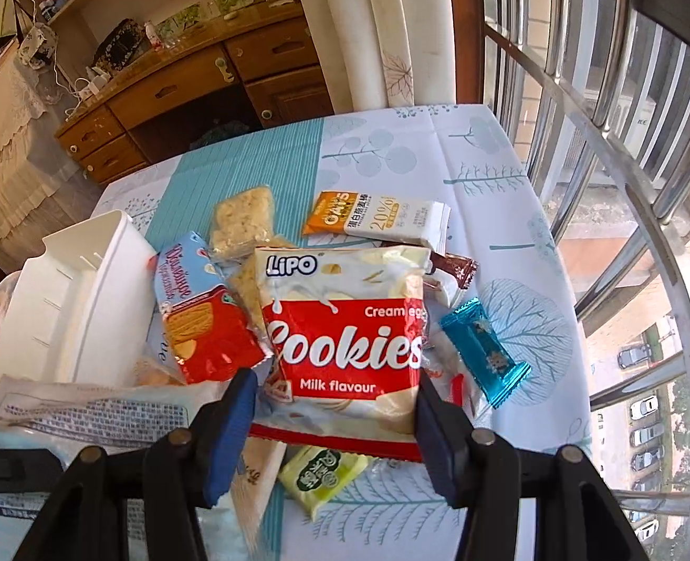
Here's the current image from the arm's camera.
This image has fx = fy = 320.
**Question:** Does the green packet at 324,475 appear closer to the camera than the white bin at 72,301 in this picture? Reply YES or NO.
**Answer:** YES

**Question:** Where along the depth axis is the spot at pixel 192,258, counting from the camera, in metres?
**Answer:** 0.256 metres

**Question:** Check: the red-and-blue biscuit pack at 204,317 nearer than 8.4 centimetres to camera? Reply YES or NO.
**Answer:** NO

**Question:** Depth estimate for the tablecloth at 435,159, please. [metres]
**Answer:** 0.316 metres

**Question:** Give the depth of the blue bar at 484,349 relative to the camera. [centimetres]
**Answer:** 19.4 centimetres

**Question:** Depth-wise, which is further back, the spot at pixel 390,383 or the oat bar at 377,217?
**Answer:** The oat bar at 377,217

